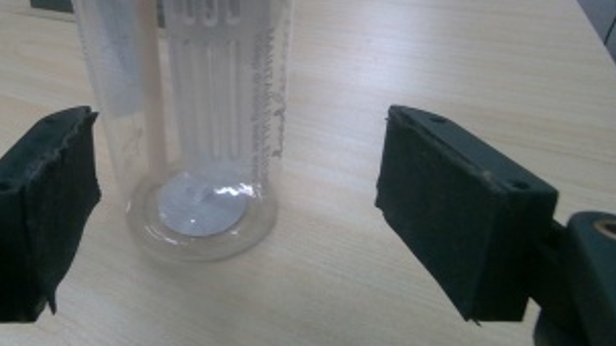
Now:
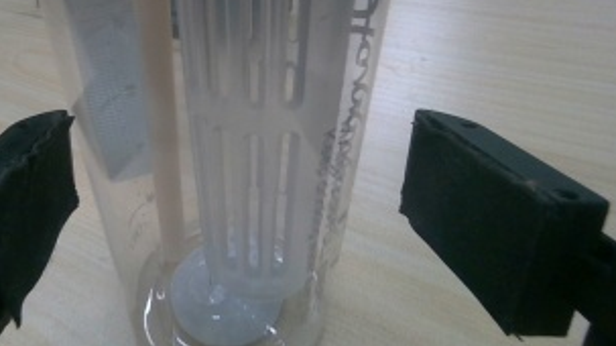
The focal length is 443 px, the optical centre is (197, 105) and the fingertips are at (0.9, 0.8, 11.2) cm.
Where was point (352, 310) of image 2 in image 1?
[301, 212]
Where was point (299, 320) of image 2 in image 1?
[257, 218]
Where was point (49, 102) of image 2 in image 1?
[51, 82]
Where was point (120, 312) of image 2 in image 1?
[120, 217]
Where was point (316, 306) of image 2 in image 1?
[262, 189]
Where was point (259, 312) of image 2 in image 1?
[226, 211]
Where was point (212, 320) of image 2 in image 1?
[190, 221]
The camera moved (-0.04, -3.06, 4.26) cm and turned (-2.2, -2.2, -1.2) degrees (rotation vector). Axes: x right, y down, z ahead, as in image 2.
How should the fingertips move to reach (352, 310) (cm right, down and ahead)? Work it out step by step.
In image 1: (301, 212)
Lens distortion: small
Corrected for the turn = (301, 212) rotated by (2.2, 2.2, 1.2) degrees = (316, 197)
Disparity in y = 197 - 310 = -113 px
Pixels from centre = 197 - 105 = 92 px
Depth = (focal length * move down - pixels from centre * move ahead) / disparity = (443 * (-3.06) - 92 * 4.26) / (-113) = (-1355.58 - 391.92) / (-113) = -1747.5 / (-113) = 15.5 cm
Right of the camera = (x - centre x) * depth / focal length = (352 - 197) * 15.5 / 443 = 5.4 cm
Down from the camera = (y - centre y) * depth / focal length = (310 - 105) * 15.5 / 443 = 7.2 cm
Offset = (right, down, depth) - fingertips = (5.4, 7.2, 15.5) - (0.9, 0.8, 11.2) = (4.5, 6.4, 4.3) cm
Between the fingers? no
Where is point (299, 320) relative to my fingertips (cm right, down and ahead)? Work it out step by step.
In image 1: (257, 218)
Lens distortion: small
Corrected for the turn = (257, 218) rotated by (2.2, 2.2, 1.2) degrees = (272, 202)
Disparity in y = 202 - 320 = -118 px
Pixels from centre = 202 - 105 = 97 px
Depth = (focal length * move down - pixels from centre * move ahead) / disparity = (443 * (-3.06) - 97 * 4.26) / (-118) = (-1355.58 - 413.22) / (-118) = -1768.8 / (-118) = 15.0 cm
Right of the camera = (x - centre x) * depth / focal length = (299 - 197) * 15.0 / 443 = 3.5 cm
Down from the camera = (y - centre y) * depth / focal length = (320 - 105) * 15.0 / 443 = 7.3 cm
Offset = (right, down, depth) - fingertips = (3.5, 7.3, 15.0) - (0.9, 0.8, 11.2) = (2.6, 6.5, 3.8) cm
Between the fingers? no
